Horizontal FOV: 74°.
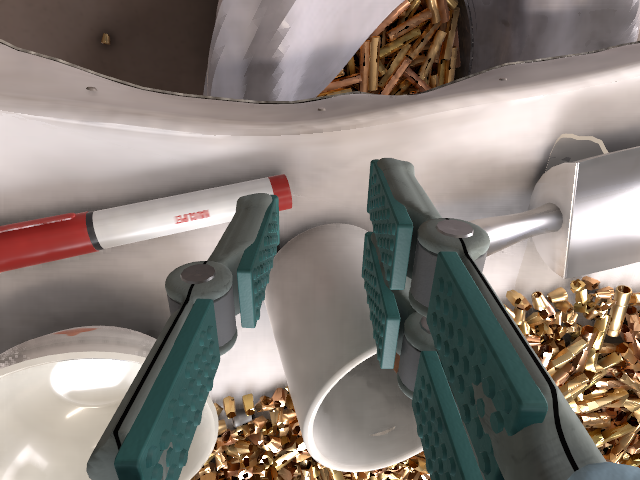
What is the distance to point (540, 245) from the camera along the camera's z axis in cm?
26.8

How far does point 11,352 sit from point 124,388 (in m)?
0.077

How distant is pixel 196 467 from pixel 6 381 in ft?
0.325

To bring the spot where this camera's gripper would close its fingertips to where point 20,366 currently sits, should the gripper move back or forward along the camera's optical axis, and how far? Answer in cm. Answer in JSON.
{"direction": "forward", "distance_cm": 2.8}

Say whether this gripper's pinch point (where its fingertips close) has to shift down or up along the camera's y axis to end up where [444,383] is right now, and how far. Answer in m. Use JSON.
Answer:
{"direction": "down", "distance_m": 0.028}

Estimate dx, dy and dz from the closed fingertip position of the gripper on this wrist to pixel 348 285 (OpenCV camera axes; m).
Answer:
(0.012, 0.018, 0.050)

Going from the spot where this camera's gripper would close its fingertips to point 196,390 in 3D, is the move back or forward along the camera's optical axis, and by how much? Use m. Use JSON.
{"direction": "back", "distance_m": 0.049}

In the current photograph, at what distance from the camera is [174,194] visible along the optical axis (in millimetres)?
199

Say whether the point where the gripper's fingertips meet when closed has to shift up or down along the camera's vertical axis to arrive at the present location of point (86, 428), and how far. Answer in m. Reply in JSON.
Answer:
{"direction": "down", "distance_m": 0.102}

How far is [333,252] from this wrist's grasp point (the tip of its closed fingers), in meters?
0.073

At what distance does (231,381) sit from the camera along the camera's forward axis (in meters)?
0.269

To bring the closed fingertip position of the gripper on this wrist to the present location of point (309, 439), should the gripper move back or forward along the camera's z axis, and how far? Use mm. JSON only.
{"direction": "forward", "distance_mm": 32}

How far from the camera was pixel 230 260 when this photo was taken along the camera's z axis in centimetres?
10.5

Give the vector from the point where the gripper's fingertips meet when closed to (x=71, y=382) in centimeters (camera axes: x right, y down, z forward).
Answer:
(-13.1, 7.3, 9.2)

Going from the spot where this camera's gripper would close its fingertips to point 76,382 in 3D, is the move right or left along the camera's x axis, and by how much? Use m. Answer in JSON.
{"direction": "left", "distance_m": 0.129}

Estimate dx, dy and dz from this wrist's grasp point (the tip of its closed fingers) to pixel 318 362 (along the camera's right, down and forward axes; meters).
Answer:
(-0.001, 0.045, 0.030)

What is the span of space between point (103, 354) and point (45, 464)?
0.336 ft

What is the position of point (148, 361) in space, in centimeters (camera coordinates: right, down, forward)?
(-3.2, 2.2, 7.8)

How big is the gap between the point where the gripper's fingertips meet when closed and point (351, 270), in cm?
6.1

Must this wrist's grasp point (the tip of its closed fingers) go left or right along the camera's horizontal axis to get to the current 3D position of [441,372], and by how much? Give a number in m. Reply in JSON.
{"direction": "right", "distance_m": 0.025}
